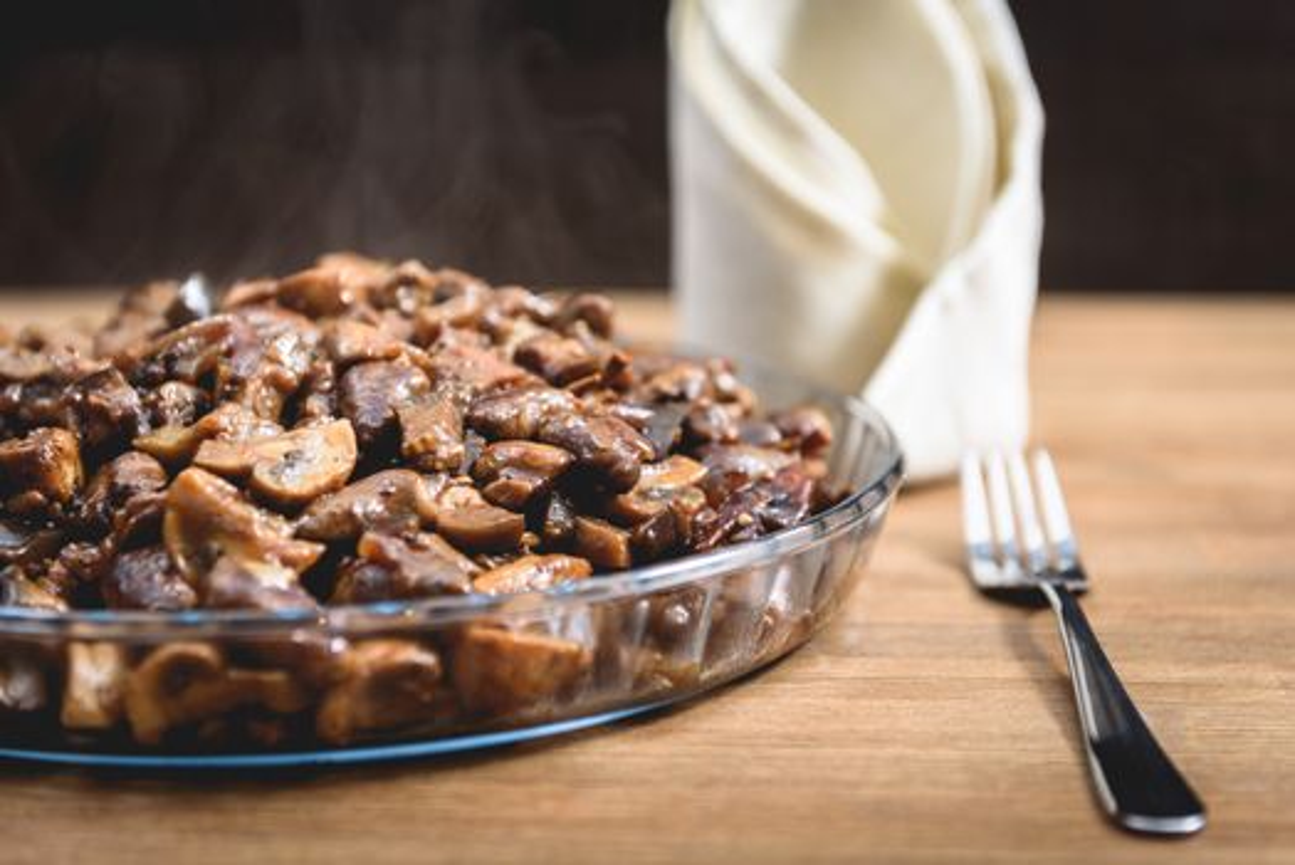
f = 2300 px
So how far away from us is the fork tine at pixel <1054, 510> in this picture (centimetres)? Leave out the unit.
51.8
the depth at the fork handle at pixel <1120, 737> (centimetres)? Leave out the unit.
40.6
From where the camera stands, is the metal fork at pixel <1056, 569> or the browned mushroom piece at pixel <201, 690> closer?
browned mushroom piece
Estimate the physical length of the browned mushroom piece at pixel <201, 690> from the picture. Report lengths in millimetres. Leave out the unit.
29
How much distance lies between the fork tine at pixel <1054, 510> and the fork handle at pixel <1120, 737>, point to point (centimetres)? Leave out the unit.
11.9
